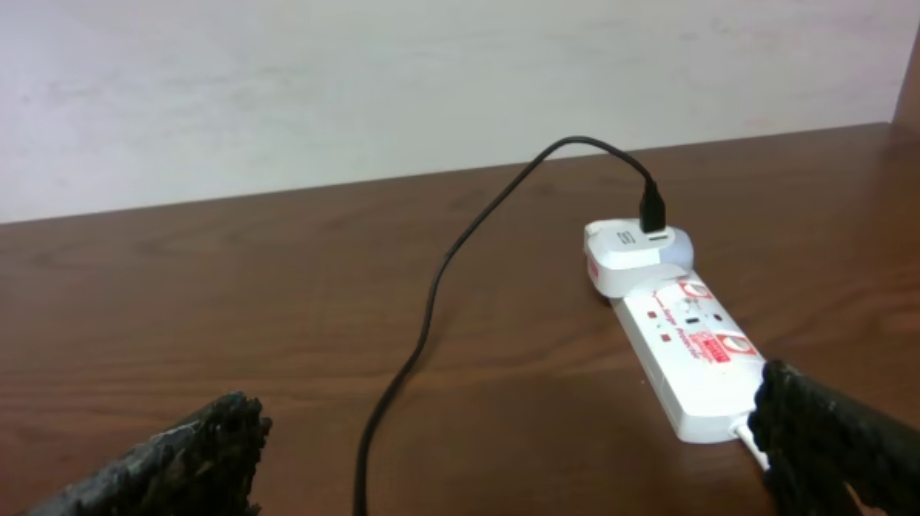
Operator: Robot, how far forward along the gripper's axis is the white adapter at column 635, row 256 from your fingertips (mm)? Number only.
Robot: 228
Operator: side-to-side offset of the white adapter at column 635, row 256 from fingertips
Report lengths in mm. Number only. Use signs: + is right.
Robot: 96
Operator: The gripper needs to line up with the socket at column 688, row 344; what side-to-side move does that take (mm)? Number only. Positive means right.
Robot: 117
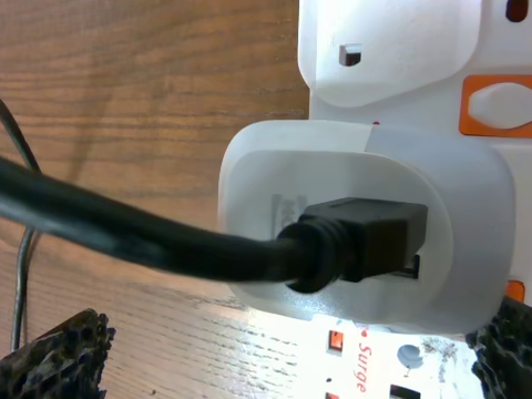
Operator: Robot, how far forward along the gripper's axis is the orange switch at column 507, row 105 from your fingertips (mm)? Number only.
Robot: 21
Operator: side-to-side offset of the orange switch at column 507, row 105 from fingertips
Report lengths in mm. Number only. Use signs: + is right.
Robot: 60
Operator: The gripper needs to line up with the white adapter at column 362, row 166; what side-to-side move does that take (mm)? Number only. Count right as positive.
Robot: 19
